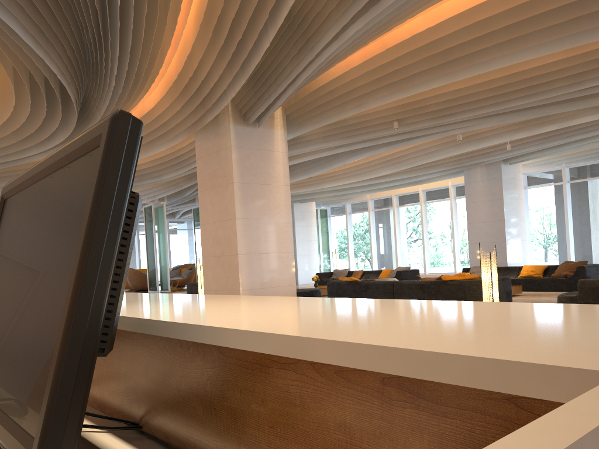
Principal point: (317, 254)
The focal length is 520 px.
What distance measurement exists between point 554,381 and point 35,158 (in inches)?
483

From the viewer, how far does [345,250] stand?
23.8 metres

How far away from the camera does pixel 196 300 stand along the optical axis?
97cm

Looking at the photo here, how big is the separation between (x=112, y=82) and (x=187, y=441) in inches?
276

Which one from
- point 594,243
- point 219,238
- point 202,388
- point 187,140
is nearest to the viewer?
point 202,388

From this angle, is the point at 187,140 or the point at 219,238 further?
the point at 187,140

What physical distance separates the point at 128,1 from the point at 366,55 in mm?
3326

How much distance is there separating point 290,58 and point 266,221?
11.2 feet

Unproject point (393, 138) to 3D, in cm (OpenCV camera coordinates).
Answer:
(163, -246, 1104)

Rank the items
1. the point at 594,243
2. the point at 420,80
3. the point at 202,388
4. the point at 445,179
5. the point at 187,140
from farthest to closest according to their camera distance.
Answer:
the point at 445,179 > the point at 594,243 > the point at 187,140 > the point at 420,80 > the point at 202,388

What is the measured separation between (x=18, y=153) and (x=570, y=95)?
10.5 m

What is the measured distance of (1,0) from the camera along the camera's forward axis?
4649mm

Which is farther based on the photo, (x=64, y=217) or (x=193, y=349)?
(x=193, y=349)

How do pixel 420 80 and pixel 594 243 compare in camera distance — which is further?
pixel 594 243

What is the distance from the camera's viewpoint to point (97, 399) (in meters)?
0.99

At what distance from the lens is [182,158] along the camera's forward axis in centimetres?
1256

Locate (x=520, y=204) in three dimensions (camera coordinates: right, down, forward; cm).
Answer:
(616, -150, 1576)

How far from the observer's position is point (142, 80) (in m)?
7.92

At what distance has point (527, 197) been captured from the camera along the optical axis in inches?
681

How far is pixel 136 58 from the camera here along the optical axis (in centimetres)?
661

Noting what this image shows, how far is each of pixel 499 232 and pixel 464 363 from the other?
15.8 meters

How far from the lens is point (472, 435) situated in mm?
384

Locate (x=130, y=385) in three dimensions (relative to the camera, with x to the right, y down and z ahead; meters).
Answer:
(-0.31, 0.22, 0.87)
